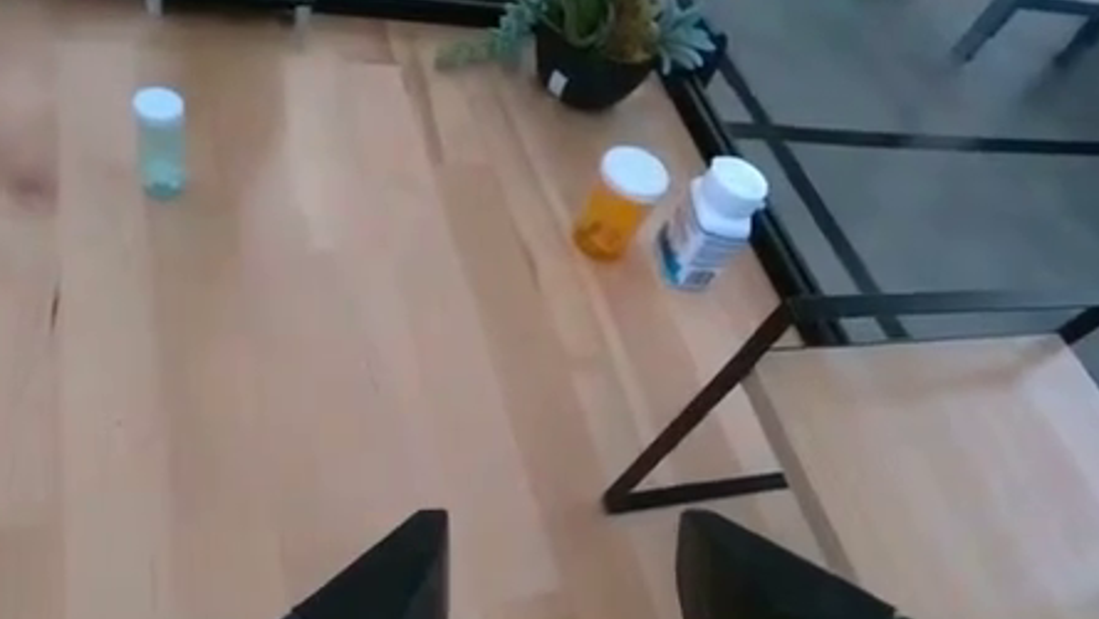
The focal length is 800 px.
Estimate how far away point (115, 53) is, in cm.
54.5
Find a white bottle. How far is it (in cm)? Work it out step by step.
Location: (706, 233)
Edges: (672, 282), (751, 166)
Apparent size = sqrt((751 - 672)^2 + (282 - 166)^2) = 140 px
True size ≈ 9.1 cm
Depth = focal length * true size / apparent size = 800 * 9.1 / 140 = 52.0 cm
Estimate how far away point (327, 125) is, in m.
0.56
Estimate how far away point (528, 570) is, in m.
0.42
